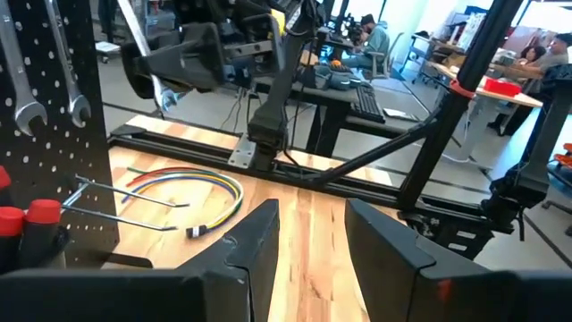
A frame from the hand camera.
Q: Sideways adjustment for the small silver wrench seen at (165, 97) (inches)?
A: left by 4.9in
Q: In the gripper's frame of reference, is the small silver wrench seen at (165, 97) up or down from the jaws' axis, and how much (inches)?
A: up by 0.9in
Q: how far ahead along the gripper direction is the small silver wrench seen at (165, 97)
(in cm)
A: ~17.6cm
